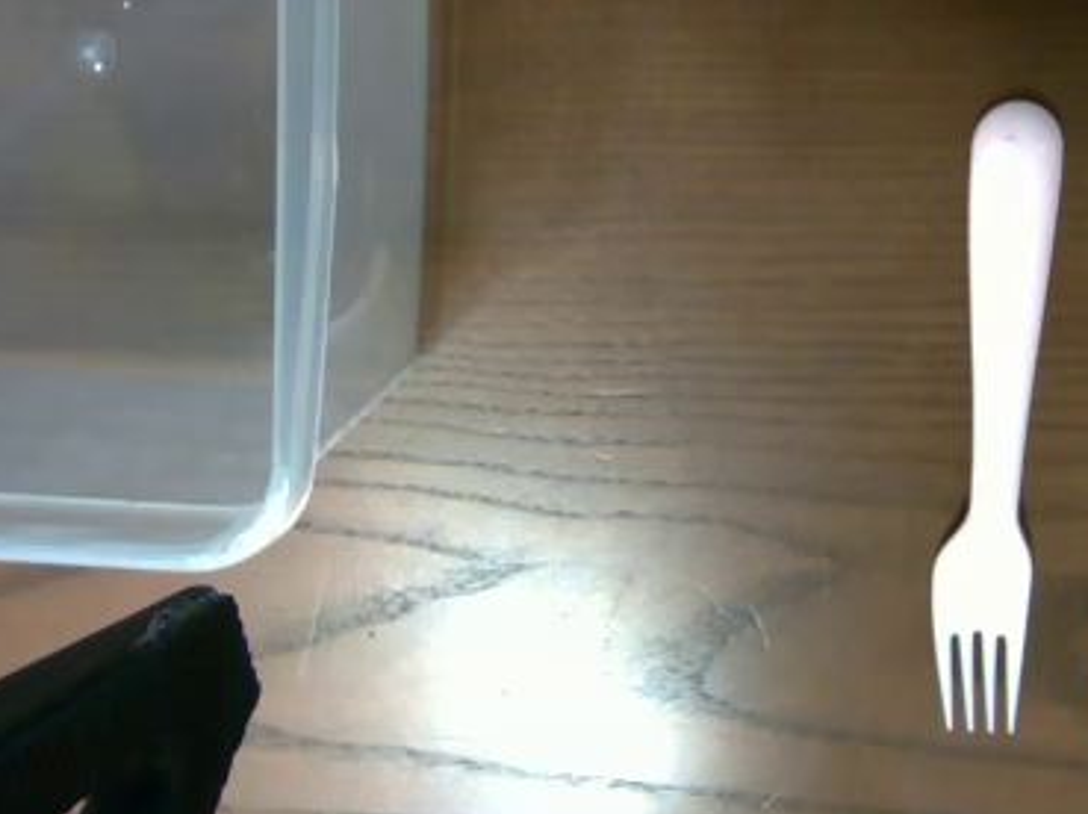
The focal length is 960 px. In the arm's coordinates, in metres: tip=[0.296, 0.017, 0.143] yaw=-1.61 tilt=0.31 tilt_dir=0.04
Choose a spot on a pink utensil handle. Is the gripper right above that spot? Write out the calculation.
Pink utensil handle: pixel (1021, 137)
Spot straight below the gripper: (699, 391)
Offset right in the image ≈ 0.078 m
Offset up in the image ≈ 0.065 m
Image right, in the arm's axes = (cos(yaw), sin(yaw)) = (cos(-1.61), sin(-1.61)) = (-0.039, -0.999)
Image up, in the arm's axes = (-sin(yaw), cos(yaw)) = (0.999, -0.039)
Move = offset right * image right + offset up * image up = 0.078 * (-0.039, -0.999) + 0.065 * (0.999, -0.039) = (0.062, -0.080) m
Target = tip + move = (0.296, 0.017) + (0.062, -0.080) = (0.358, -0.063) m
Length of the move = sqrt(0.062^2 + (-0.080)^2) = 0.101 m
Lined up (within 0.02 m)? 0.101 >= 0.02, so no
